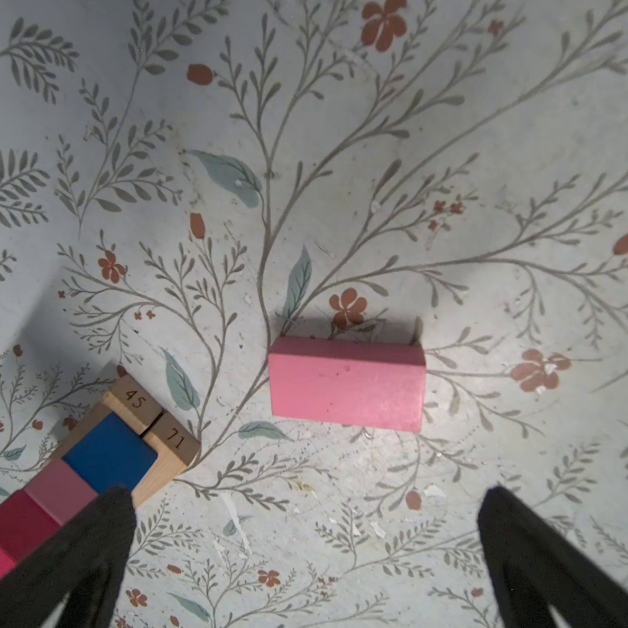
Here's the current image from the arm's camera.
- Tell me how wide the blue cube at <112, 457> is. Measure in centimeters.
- That'd be about 3.0cm.
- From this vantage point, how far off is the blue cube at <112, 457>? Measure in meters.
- Somewhere near 0.155m.
